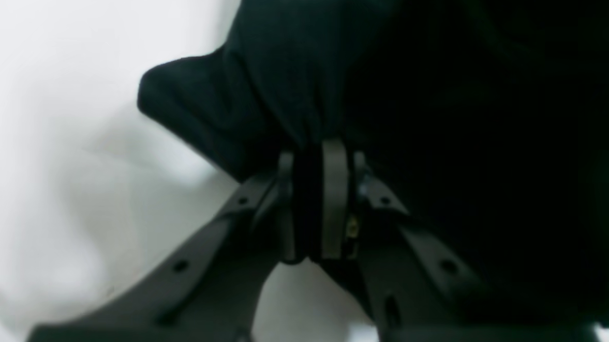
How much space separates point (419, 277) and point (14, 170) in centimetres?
15.6

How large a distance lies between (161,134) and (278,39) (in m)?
0.07

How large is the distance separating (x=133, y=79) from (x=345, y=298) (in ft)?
0.44

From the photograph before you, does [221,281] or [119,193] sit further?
[119,193]

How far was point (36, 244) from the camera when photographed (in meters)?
0.11

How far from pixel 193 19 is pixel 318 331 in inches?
6.09

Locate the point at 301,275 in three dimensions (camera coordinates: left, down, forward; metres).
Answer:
(0.001, 0.042, 0.114)

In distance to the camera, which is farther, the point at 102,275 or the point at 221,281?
the point at 102,275

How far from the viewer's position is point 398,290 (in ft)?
0.23

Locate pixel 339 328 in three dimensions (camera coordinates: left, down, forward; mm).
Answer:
(-14, 61, 107)

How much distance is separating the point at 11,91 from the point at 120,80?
0.05m

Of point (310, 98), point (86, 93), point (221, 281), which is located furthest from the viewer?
point (86, 93)

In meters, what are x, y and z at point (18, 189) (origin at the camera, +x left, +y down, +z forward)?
(0.114, 0.007, 0.116)

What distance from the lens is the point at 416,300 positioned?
0.200 feet

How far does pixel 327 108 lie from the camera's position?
10.3 cm

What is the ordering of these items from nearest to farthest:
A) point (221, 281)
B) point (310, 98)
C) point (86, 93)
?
point (221, 281) → point (310, 98) → point (86, 93)

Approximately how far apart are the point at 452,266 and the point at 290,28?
3.63 inches

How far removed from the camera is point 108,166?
12.1 cm

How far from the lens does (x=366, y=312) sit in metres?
0.11

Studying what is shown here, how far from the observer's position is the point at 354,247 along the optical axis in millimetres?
96

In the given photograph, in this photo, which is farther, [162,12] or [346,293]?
[162,12]

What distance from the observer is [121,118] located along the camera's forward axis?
127 millimetres

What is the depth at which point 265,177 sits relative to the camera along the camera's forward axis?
0.10m
